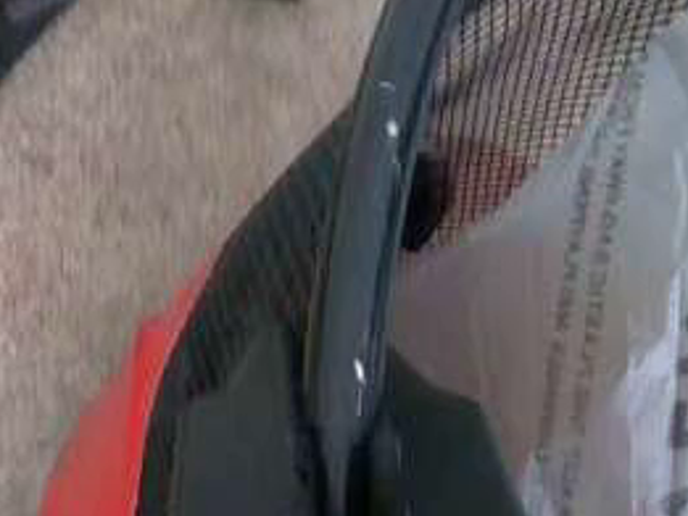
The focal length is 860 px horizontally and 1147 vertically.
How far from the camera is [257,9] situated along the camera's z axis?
1.468 feet

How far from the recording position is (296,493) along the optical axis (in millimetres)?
101

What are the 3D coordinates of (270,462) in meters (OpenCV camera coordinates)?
(-0.009, 0.019, 0.106)

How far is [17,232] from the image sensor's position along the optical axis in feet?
1.182

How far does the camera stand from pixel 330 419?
4.49 inches

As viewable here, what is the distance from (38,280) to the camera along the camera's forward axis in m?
0.362

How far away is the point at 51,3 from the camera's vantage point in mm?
386

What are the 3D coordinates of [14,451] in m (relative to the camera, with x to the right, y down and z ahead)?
(-0.139, 0.061, 0.344)

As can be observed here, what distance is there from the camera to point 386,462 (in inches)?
4.22

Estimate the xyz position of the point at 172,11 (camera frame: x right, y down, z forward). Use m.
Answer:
(-0.084, -0.089, 0.421)

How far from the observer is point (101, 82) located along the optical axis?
0.394 meters

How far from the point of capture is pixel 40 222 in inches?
14.46
